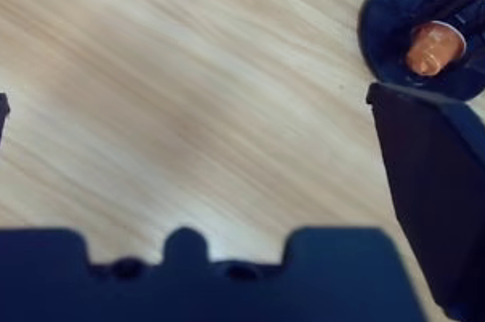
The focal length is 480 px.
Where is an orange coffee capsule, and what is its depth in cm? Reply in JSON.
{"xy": [437, 45], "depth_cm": 31.5}
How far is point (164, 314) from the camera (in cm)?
5.0
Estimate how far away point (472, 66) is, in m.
0.35
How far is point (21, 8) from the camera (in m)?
0.34
